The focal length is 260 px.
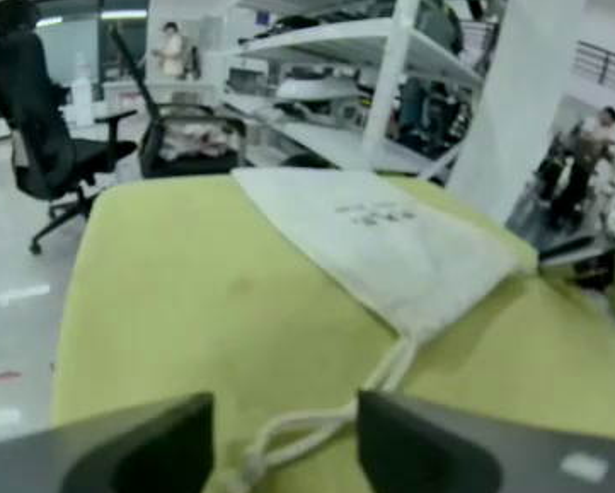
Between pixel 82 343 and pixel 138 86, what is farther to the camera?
pixel 138 86

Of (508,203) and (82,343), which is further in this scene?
(508,203)

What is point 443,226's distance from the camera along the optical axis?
1.004ft

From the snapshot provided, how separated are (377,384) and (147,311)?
5.80 inches

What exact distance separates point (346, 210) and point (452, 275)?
131mm

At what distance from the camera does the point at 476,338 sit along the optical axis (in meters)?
0.183

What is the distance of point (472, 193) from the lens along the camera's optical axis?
0.911m

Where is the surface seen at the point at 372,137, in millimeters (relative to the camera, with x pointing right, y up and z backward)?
(193, 324, -734)

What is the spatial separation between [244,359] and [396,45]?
32.04 inches

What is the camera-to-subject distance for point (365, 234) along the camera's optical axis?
0.836 ft

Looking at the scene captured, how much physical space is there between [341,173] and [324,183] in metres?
0.070

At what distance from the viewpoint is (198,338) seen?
13.5 cm

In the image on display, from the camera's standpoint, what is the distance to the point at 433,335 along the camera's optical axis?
0.169 metres

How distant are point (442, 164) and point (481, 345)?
99.1cm

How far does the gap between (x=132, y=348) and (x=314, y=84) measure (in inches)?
52.20

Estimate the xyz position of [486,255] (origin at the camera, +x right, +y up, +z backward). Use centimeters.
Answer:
(19.9, -0.6, -25.8)

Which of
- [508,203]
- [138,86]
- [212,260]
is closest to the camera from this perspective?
[212,260]

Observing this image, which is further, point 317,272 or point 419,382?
point 317,272

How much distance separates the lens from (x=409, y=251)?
242mm

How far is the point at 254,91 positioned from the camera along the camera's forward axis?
4814mm

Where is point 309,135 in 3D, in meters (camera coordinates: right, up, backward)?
(0.011, 0.463, -1.038)

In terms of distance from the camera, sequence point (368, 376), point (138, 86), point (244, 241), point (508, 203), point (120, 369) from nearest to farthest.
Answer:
point (120, 369) < point (368, 376) < point (244, 241) < point (138, 86) < point (508, 203)

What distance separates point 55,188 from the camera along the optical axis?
0.811 m
